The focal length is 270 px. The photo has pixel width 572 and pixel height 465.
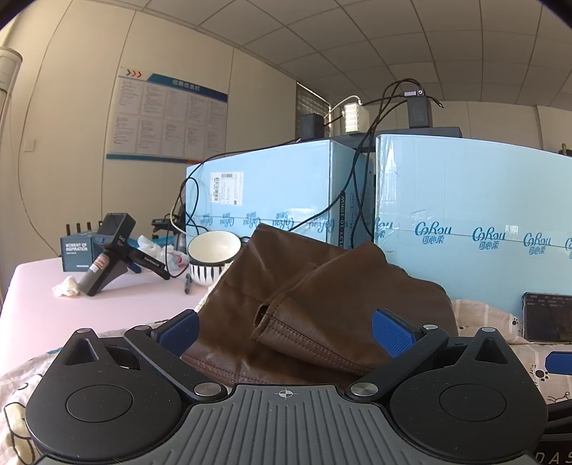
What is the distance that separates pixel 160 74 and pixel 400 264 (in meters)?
2.366

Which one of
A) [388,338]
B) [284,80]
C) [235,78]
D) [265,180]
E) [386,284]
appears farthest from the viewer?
[284,80]

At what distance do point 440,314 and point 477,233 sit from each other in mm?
151

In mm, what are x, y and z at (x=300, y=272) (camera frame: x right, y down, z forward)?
(15, 30, 314)

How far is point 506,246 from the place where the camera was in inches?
11.34

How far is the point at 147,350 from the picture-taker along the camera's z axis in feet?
0.242

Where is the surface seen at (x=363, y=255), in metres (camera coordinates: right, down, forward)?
(0.087, 0.010, 0.297)

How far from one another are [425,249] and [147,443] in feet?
1.255

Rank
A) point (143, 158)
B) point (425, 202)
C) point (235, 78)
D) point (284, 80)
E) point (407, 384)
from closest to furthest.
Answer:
point (407, 384) < point (425, 202) < point (143, 158) < point (235, 78) < point (284, 80)

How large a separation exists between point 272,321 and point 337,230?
0.268 meters

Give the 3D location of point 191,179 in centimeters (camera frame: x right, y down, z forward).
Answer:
(-26.1, -18.1, 67.9)

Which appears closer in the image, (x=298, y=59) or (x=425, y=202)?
(x=425, y=202)

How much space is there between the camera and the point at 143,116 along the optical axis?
1.686m

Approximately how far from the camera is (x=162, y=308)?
405 mm

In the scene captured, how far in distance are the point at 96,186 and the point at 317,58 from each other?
257.0cm

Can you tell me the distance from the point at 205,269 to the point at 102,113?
5.968 ft

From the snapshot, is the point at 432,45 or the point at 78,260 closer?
the point at 78,260

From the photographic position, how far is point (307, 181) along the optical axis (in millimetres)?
445

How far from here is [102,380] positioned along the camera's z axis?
0.176ft

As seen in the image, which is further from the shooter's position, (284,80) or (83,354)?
(284,80)

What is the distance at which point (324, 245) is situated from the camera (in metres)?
0.352

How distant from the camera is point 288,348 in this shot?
0.197 metres

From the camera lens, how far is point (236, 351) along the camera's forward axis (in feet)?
0.703
